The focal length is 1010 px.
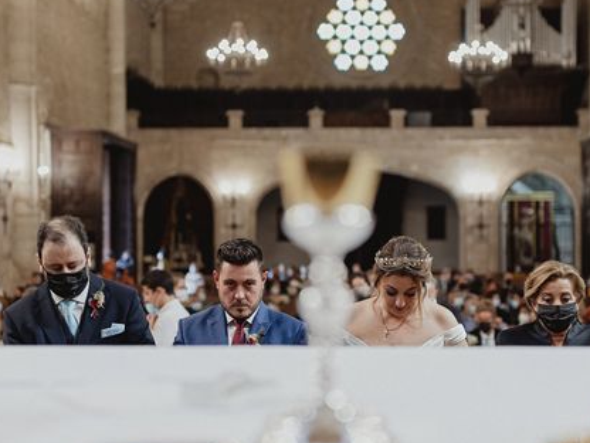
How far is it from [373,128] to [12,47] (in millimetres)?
9426

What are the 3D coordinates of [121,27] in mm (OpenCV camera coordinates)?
(-4012, -4481, 23697)

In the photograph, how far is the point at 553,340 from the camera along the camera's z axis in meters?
4.15

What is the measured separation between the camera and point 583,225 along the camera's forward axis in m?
22.8

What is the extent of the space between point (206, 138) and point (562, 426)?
2318 cm

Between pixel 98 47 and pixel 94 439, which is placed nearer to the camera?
pixel 94 439

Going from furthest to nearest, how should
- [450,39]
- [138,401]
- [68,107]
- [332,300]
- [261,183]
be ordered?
[450,39]
[261,183]
[68,107]
[138,401]
[332,300]

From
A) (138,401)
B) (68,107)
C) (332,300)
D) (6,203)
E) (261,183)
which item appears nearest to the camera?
(332,300)

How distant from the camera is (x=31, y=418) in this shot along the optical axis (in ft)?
6.07

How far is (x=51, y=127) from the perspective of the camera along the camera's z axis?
19.2 m

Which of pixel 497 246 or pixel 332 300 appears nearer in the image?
pixel 332 300

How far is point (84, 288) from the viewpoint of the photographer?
3.84 m

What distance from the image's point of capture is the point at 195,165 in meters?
24.7

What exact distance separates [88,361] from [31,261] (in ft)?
52.6

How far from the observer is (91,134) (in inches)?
775

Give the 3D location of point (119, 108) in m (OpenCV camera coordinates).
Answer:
(-4.03, -2.60, 23.61)

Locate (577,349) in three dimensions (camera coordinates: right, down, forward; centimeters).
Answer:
(74, 34, 262)

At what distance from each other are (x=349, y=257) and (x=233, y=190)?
16.1 feet

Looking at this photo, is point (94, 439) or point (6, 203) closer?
point (94, 439)

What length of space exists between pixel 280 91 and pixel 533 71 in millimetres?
6946

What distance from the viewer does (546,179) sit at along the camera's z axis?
2700 centimetres

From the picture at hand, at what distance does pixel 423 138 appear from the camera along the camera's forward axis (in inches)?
953

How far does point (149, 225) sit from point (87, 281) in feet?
73.3
